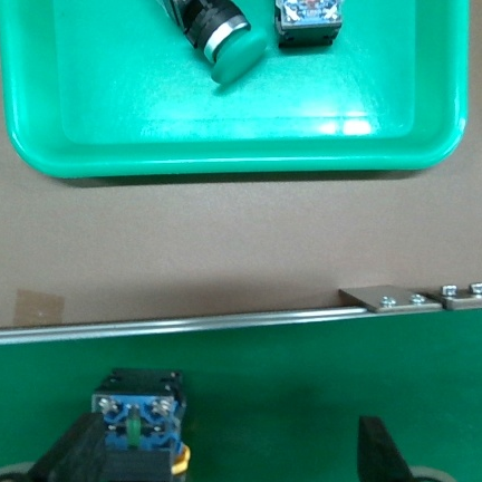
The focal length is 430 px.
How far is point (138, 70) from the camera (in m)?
0.253
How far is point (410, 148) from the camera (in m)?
0.246
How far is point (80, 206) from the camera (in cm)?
26.0
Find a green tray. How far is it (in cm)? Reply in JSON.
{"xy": [111, 95], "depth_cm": 25.4}
